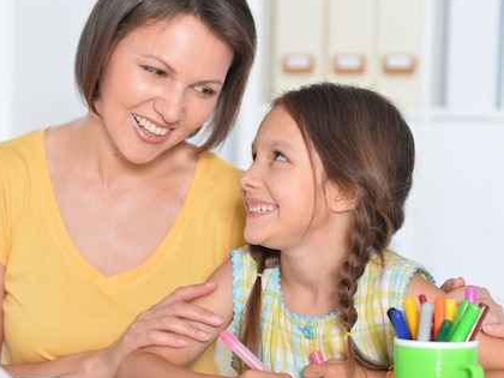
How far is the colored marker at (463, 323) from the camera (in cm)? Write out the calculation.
Edge pixels: (474, 304), (456, 342)
Physical size across the line of sight ≈ 3.9 cm
Size in the image = √((474 − 456)² + (342 − 304)²) = 42 px
Focal length ≈ 1740 px
Depth = focal length × physical size ÷ size in the image = 1740 × 3.9 ÷ 42 = 161.6 cm
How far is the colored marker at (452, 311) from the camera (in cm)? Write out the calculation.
Edge pixels: (451, 298), (451, 321)
Physical size across the line of sight ≈ 2.1 cm
Size in the image = 321 − 298 = 23 px
Depth = focal length × physical size ÷ size in the image = 1740 × 2.1 ÷ 23 = 158.9 cm
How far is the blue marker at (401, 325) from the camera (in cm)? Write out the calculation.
Edge pixels: (393, 308), (405, 340)
Physical size across the line of sight ≈ 3.2 cm
Size in the image = √((405 − 393)² + (340 − 308)²) = 34 px
Depth = focal length × physical size ÷ size in the image = 1740 × 3.2 ÷ 34 = 163.8 cm
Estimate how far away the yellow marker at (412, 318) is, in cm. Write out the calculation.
Edge pixels: (410, 296), (414, 339)
Physical size across the line of sight ≈ 4.1 cm
Size in the image = √((414 − 410)² + (339 − 296)²) = 43 px
Depth = focal length × physical size ÷ size in the image = 1740 × 4.1 ÷ 43 = 165.9 cm
